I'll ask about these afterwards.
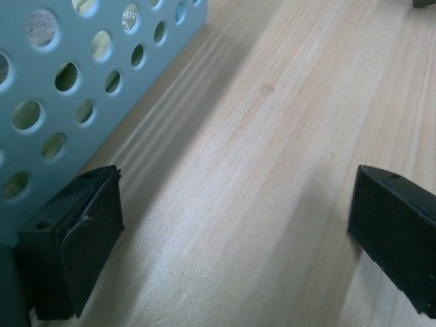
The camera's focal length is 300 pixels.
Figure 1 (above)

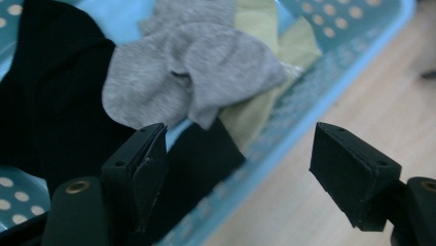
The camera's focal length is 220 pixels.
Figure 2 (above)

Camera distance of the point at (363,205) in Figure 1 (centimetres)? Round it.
9
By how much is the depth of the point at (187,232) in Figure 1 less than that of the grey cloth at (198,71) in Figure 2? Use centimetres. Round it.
7
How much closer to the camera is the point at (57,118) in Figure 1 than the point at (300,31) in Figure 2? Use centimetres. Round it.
12
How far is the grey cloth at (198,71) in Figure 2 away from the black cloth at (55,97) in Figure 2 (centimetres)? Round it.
11
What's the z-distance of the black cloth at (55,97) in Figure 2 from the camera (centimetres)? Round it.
17
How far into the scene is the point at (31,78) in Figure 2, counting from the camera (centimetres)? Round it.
17
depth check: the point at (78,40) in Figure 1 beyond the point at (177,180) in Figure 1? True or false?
false
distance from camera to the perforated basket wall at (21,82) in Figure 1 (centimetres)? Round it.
7
